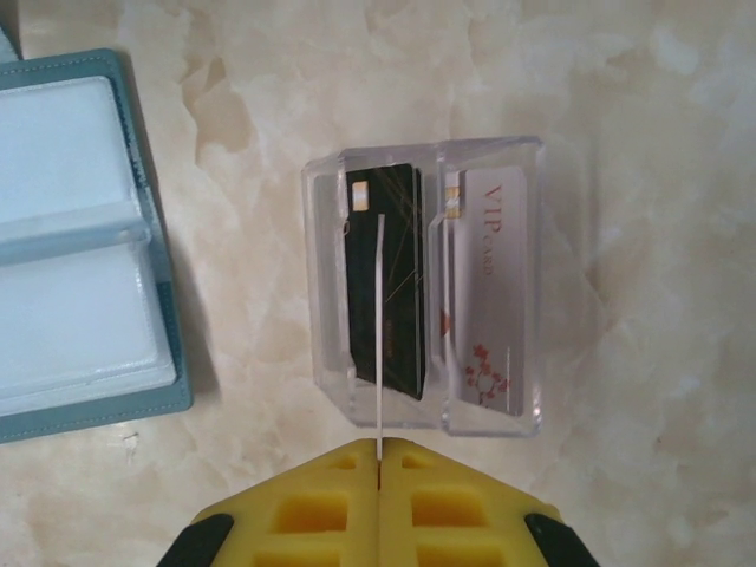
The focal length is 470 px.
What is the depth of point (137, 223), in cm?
20.2
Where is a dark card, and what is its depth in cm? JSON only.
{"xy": [386, 191], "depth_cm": 17.2}
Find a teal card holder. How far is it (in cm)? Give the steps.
Pixel: (109, 365)
Endpoints: (36, 59), (97, 424)
Size in the image = √((97 − 36)² + (424 − 59)²) = 370 px
Actual size ≈ 16.0 cm
Distance = focal length × actual size / size in the image = 470 × 16.0 / 370 = 20.3 cm
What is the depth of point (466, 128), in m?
0.207
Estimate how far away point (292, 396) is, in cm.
22.2
